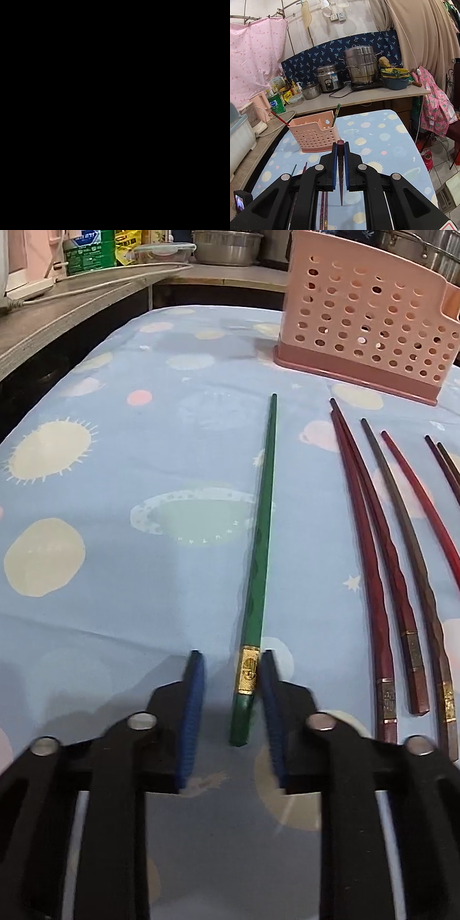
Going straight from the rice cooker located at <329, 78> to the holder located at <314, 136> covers 27 inches.
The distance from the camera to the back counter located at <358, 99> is 30 inches.
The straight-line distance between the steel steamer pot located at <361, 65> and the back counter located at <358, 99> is 11 inches.
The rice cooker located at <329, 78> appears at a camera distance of 38 inches.
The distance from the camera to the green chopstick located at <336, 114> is 13 inches.
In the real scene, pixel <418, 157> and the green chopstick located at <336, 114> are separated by 12 inches, point to point.
